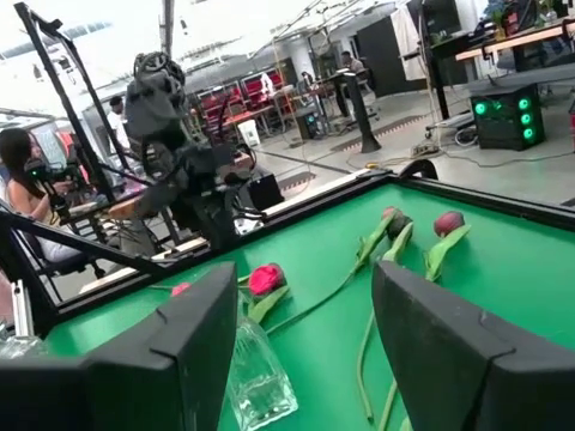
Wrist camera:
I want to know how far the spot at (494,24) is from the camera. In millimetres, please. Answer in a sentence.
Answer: From the viewpoint of this photo, the spot at (494,24) is 3526 millimetres away.
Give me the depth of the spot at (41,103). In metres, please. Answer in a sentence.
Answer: The spot at (41,103) sits 4.20 metres from the camera.
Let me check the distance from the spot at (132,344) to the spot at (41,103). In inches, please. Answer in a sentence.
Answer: Measured point to point, the spot at (132,344) and the spot at (41,103) are 202 inches apart.
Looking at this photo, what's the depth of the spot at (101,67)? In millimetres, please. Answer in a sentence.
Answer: The camera sees the spot at (101,67) at a depth of 4394 millimetres.
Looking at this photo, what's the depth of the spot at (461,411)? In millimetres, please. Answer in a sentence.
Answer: The range from the camera to the spot at (461,411) is 71 millimetres.
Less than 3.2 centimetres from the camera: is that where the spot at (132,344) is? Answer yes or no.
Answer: no
